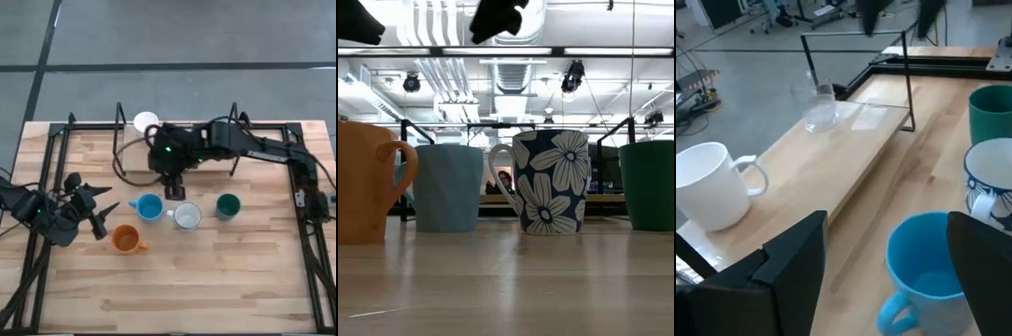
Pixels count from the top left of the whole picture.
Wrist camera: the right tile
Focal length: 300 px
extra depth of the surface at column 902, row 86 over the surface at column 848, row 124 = 6.4 in
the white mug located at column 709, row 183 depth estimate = 13.9 in
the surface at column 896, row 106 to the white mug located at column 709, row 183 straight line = 13.4 in
